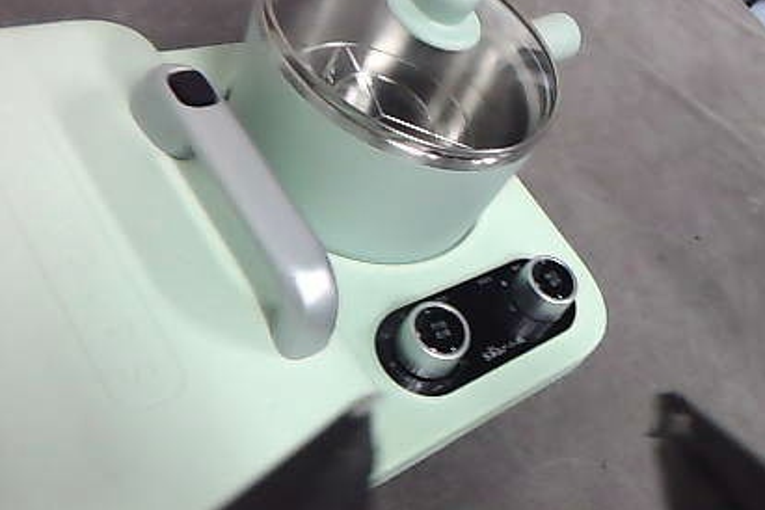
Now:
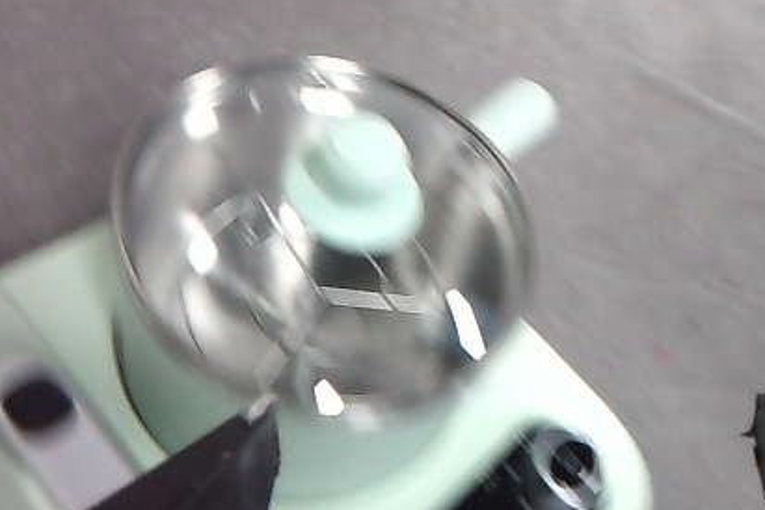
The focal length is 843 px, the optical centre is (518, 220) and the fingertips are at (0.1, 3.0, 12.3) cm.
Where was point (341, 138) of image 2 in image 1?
out of view
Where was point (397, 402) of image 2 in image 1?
[439, 150]
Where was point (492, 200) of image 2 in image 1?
[528, 77]
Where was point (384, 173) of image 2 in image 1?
out of view
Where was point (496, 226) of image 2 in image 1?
[527, 94]
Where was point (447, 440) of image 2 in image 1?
[453, 246]
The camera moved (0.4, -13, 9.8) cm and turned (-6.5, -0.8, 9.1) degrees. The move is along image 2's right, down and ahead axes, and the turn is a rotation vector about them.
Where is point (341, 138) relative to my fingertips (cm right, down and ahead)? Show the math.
Match in image 1: out of view, so can't triangulate
Estimated depth ≈ 28.9 cm
Right of the camera = (x − centre x) × depth ÷ focal length = (341 − 518) × 28.9 ÷ 843 = -6.1 cm
Down from the camera = (y − centre y) × depth ÷ focal length = (138 − 220) × 28.9 ÷ 843 = -2.8 cm
From the fingertips = (right, down, depth) − fingertips = (-6.1, -2.8, 28.9) − (0.1, 3.0, 12.3) = (-6.2, -5.8, 16.6) cm
If I closed now, would that point be between the fingertips? no
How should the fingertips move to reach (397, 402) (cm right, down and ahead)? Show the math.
Match in image 1: (439, 150)
Lens distortion: small
Without the rotation = (439, 150) rotated by (6.5, 0.8, -9.1) degrees = (432, 66)
Disparity in y = 66 − 402 = -336 px
Pixels from centre = 66 − 220 = -154 px
Depth = (focal length × move down − pixels from centre × move ahead) ÷ disparity = (843 × (-13) − (-154) × 9.8) ÷ (-336) = (-10959 − (-1509.2)) ÷ (-336) = -9449.8 ÷ (-336) = 28.1 cm
Right of the camera = (x − centre x) × depth ÷ focal length = (397 − 518) × 28.1 ÷ 843 = -4.0 cm
Down from the camera = (y − centre y) × depth ÷ focal length = (402 − 220) × 28.1 ÷ 843 = 6.1 cm
From the fingertips = (right, down, depth) − fingertips = (-4.0, 6.1, 28.1) − (0.1, 3.0, 12.3) = (-4.1, 3.1, 15.8) cm
If I closed now, would that point be between the fingertips? no
